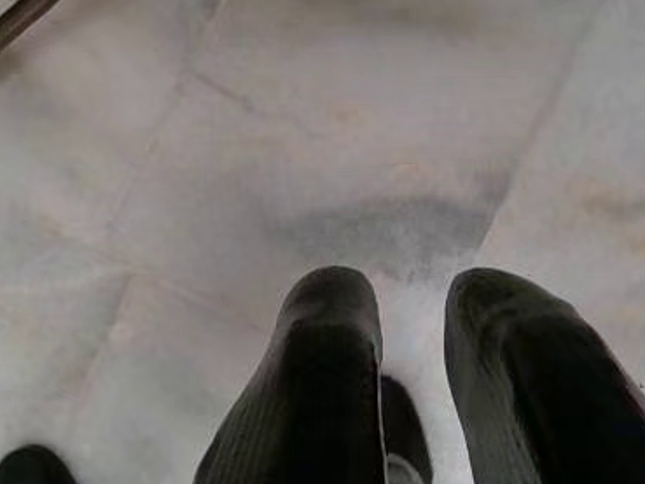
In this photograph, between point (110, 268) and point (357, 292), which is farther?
point (110, 268)

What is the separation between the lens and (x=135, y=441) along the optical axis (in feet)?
2.151

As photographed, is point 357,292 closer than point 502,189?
Yes

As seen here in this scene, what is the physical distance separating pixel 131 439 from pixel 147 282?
0.148 m

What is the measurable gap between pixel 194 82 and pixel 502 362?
2.178 ft

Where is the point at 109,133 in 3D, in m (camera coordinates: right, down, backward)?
(-0.214, -0.109, -0.699)

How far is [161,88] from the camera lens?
700mm

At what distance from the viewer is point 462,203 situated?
660mm

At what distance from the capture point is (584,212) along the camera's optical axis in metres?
0.652

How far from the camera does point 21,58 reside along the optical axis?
2.366 ft

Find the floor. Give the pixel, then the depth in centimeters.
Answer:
[268, 144], 68.2 centimeters

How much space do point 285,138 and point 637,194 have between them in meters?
0.329

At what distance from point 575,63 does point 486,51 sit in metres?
0.084

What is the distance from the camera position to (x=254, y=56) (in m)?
0.695

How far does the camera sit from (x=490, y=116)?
0.668m

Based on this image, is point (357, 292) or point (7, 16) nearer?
point (357, 292)

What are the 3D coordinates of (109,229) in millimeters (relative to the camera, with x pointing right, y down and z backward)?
(-209, -12, -685)

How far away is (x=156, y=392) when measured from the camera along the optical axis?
2.163ft
